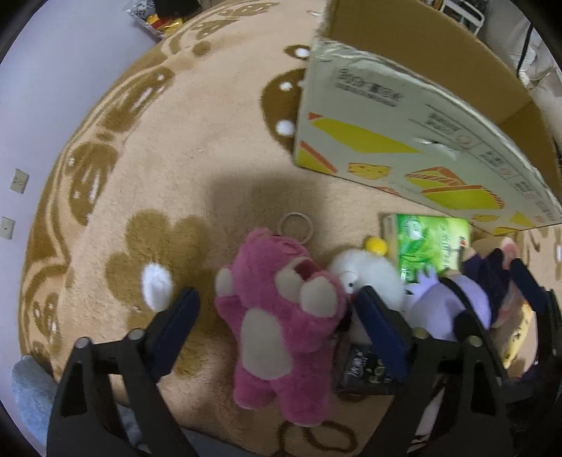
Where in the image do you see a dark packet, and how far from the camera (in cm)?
[365,372], 11.2 cm

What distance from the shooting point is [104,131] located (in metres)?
0.173

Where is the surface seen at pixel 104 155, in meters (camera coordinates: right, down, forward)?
(-0.189, -0.080, 0.169)

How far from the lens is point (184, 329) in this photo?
8.9cm

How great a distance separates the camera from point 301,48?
18.6cm

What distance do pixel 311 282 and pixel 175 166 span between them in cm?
14.3

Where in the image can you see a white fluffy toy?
(369, 277)

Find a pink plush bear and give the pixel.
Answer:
(281, 316)

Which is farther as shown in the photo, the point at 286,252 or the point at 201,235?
the point at 201,235

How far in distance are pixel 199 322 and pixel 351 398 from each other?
13.5 cm

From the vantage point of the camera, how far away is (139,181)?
0.160 m

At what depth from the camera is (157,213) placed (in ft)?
0.504

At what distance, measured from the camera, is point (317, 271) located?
10.5cm

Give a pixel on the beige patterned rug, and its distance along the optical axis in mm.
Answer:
[210, 140], 165 mm

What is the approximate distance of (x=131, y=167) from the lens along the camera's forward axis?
0.163 m

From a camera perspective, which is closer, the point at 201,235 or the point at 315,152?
the point at 315,152

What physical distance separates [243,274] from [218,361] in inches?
3.12

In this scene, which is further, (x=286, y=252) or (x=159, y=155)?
(x=159, y=155)

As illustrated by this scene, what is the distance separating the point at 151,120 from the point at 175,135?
0.042m

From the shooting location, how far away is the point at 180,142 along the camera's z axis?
0.165 meters

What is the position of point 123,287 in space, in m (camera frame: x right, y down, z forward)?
(-0.125, 0.047, 0.139)
